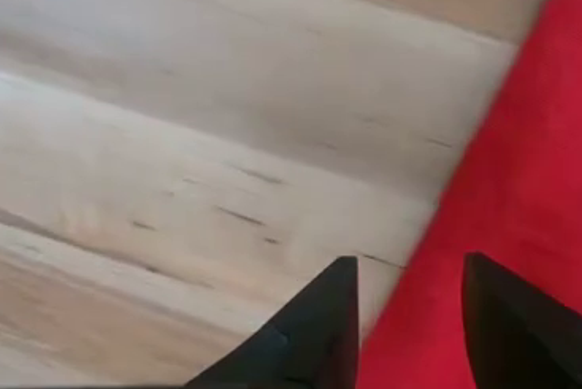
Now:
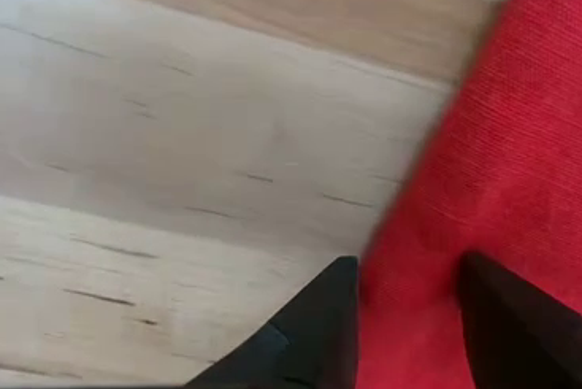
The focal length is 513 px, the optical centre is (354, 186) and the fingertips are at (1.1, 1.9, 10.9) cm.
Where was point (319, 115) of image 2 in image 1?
[417, 68]
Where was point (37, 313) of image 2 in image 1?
[190, 226]
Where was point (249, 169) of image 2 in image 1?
[364, 111]
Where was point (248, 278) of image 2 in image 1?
[352, 206]
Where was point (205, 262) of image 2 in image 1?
[321, 190]
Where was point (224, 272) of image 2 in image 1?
[334, 200]
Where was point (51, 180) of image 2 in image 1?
[215, 114]
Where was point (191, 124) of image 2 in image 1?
[324, 75]
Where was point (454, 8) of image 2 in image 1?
out of view
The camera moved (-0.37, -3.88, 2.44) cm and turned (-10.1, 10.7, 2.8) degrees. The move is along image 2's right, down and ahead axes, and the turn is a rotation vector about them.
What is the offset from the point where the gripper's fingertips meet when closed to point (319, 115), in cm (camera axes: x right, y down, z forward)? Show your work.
Match in image 1: (417, 68)
Lens distortion: small
Without the rotation = (417, 68) rotated by (10.1, -10.7, -2.8) degrees = (313, -33)
Parallax in y = -33 - 115 = -148 px
Pixels from centre = -33 - 186 = -219 px
Depth = (focal length * move down - pixels from centre * move ahead) / parallax = (513 * (-3.88) - (-219) * 2.44) / (-148) = (-1990.44 - (-534.36)) / (-148) = -1456.08 / (-148) = 9.8 cm
Right of the camera = (x - centre x) * depth / focal length = (319 - 354) * 9.8 / 513 = -0.7 cm
Down from the camera = (y - centre y) * depth / focal length = (115 - 186) * 9.8 / 513 = -1.4 cm
From the fingertips = (right, down, depth) - fingertips = (-0.7, -1.4, 9.8) - (1.1, 1.9, 10.9) = (-1.8, -3.3, -1.1) cm
Would closing now pinch that exact spot? no
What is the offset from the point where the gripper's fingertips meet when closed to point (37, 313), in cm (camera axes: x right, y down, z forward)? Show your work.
Match in image 1: (190, 226)
Lens distortion: small
Without the rotation = (190, 226) rotated by (10.1, -10.7, -2.8) degrees = (76, 146)
Parallax in y = 146 - 313 = -167 px
Pixels from centre = 146 - 186 = -40 px
Depth = (focal length * move down - pixels from centre * move ahead) / parallax = (513 * (-3.88) - (-40) * 2.44) / (-167) = (-1990.44 - (-97.6)) / (-167) = -1892.84 / (-167) = 11.3 cm
Right of the camera = (x - centre x) * depth / focal length = (37 - 354) * 11.3 / 513 = -7.0 cm
Down from the camera = (y - centre y) * depth / focal length = (313 - 186) * 11.3 / 513 = 2.8 cm
From the fingertips = (right, down, depth) - fingertips = (-7.0, 2.8, 11.3) - (1.1, 1.9, 10.9) = (-8.1, 0.9, 0.4) cm
Would closing now pinch that exact spot? no
